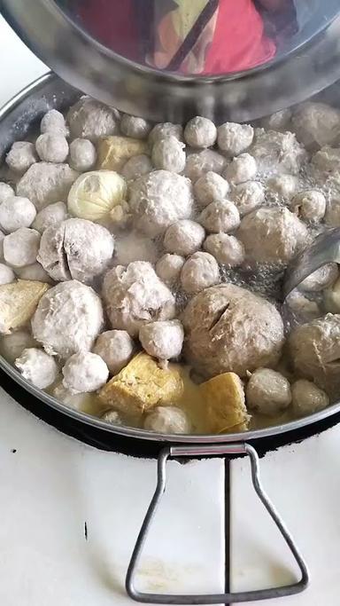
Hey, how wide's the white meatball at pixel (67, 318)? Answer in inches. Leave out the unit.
2.5
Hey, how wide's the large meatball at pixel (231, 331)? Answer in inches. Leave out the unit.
3.1
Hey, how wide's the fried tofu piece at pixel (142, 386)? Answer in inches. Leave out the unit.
1.7
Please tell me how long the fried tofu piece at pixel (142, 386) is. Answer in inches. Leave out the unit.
2.6
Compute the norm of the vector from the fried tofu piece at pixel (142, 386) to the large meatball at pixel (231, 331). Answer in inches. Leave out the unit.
3.3
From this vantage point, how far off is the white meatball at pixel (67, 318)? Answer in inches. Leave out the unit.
33.7
